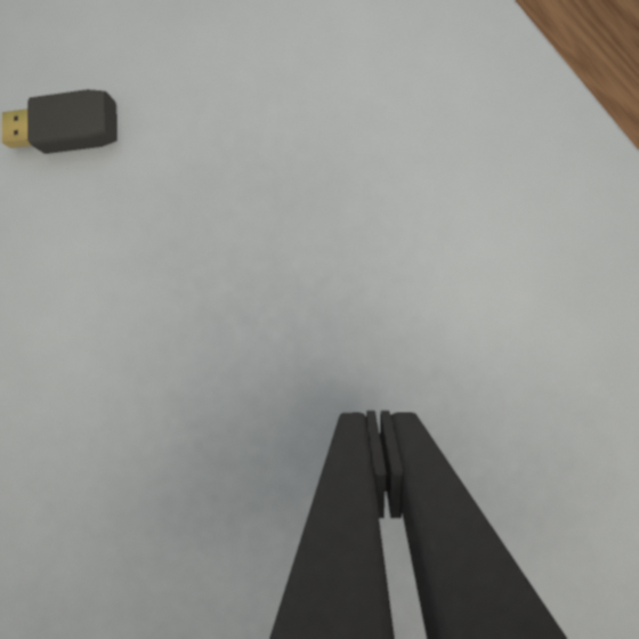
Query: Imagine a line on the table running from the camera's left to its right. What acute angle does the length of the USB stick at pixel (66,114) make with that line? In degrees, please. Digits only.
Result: 4
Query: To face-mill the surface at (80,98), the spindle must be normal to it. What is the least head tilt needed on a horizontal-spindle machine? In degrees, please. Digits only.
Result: 89
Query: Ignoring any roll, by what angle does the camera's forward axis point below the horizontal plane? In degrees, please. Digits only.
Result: 81
